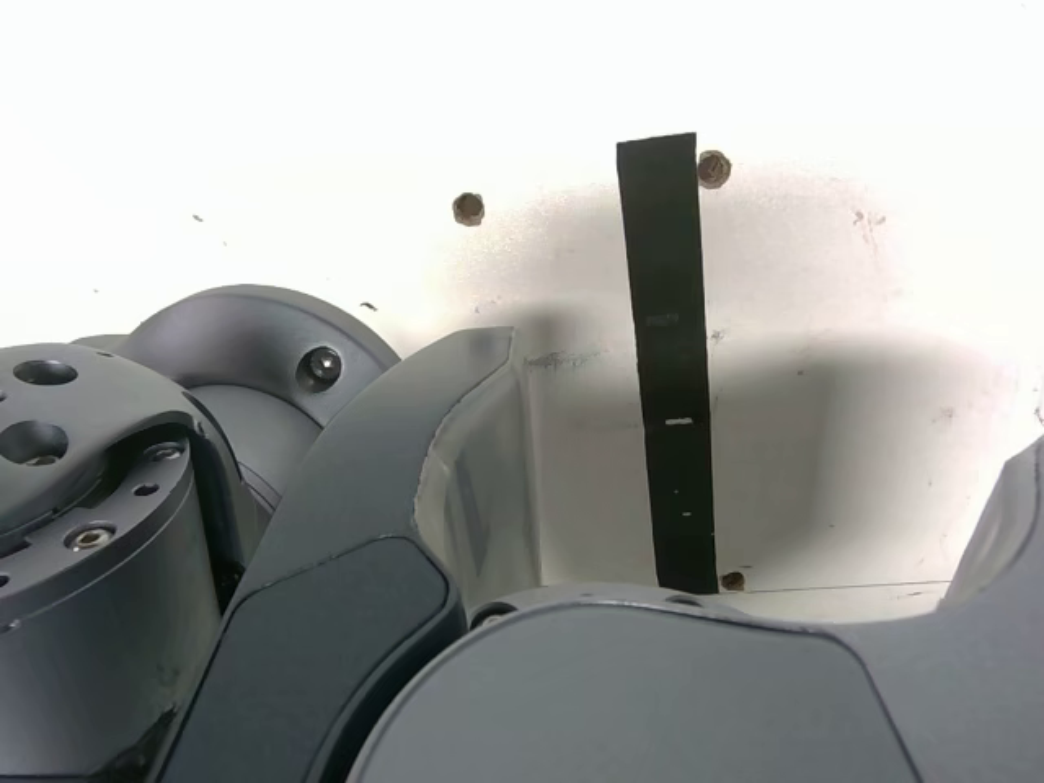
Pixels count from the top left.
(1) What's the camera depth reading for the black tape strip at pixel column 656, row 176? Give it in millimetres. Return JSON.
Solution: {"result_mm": 165}
